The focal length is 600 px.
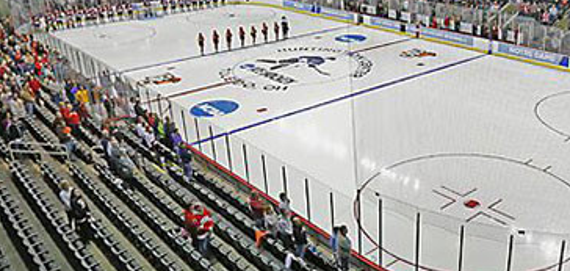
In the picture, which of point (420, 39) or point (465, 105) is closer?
point (465, 105)

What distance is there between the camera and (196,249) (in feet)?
35.3

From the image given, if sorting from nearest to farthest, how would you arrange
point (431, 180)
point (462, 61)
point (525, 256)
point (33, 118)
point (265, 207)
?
point (525, 256) < point (265, 207) < point (431, 180) < point (33, 118) < point (462, 61)

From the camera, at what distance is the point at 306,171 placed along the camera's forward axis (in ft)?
53.1

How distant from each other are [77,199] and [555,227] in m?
9.39

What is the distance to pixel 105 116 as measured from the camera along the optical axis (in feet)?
67.2

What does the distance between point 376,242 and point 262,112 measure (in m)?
10.4

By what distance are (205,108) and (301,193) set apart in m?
8.83

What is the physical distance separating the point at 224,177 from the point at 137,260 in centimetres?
592

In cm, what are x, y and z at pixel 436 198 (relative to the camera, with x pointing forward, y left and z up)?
(1371, -356, -147)

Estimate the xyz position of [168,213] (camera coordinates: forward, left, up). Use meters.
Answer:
(12.70, 2.29, -1.61)

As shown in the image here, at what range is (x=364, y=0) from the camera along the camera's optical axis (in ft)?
121

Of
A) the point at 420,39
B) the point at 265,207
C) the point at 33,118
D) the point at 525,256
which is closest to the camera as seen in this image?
the point at 525,256

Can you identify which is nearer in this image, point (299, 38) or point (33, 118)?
point (33, 118)

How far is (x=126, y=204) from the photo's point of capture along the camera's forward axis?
1330 centimetres

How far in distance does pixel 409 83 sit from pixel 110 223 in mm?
15130

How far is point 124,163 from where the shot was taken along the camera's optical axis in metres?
14.0

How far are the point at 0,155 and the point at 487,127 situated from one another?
13.3 metres

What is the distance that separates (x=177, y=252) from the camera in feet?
36.1

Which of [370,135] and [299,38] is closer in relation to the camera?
[370,135]

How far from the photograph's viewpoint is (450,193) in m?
13.9

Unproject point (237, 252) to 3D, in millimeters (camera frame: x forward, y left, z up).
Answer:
(11236, 840, -2169)

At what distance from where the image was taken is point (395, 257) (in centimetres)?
1143
